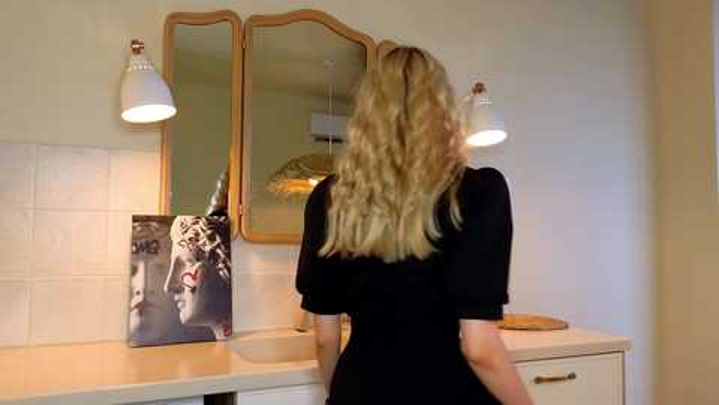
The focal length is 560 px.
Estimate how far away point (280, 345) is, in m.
1.649
